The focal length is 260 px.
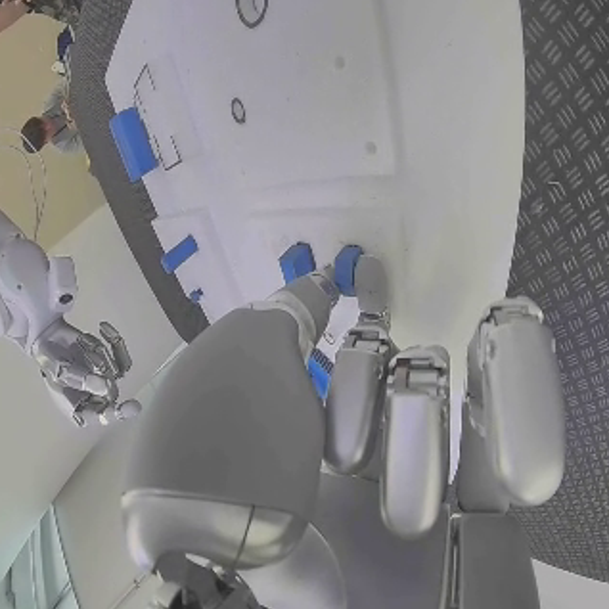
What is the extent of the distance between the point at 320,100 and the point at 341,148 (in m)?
0.020

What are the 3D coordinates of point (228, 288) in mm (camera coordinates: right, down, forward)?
(-77, -14, 262)

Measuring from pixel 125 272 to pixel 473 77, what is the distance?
1475 millimetres

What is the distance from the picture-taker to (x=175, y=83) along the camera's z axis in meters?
0.154

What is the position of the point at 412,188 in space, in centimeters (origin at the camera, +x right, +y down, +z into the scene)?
(4.6, -4.0, 10.3)

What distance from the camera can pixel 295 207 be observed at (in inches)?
5.85

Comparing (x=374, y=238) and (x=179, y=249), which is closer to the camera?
(x=374, y=238)

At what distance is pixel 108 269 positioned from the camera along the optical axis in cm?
109.3

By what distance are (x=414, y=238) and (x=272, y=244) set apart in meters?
0.099

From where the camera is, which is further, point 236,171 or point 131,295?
point 131,295

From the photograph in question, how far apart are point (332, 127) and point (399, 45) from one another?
0.041m

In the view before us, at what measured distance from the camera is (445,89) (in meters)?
0.075

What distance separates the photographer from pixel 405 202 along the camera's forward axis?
0.353ft

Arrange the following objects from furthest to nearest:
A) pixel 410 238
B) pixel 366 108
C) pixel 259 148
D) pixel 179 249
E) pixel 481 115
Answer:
pixel 179 249, pixel 259 148, pixel 410 238, pixel 366 108, pixel 481 115

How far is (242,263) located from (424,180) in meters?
0.161

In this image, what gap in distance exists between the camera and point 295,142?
124mm

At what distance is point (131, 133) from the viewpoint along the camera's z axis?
203mm

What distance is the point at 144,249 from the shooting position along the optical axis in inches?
16.54

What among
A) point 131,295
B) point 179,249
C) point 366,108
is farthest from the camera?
point 131,295

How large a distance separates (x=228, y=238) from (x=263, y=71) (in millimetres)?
121

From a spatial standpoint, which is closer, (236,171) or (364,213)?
(364,213)

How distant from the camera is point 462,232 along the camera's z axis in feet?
0.320

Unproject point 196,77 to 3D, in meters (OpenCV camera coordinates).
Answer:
(-0.073, -0.123, 0.144)
